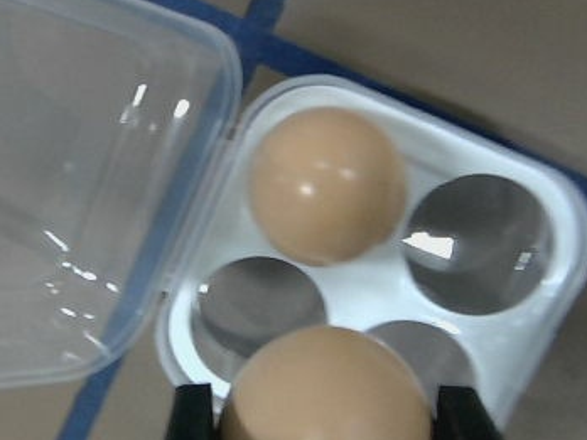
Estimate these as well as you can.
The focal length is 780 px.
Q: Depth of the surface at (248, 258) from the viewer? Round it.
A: around 24 cm
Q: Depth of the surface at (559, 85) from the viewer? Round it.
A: around 25 cm
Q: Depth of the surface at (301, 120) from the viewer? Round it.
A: around 22 cm
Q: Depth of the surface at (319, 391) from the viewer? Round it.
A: around 14 cm
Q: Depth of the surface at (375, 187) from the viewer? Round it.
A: around 22 cm
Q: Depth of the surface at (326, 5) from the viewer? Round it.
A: around 25 cm
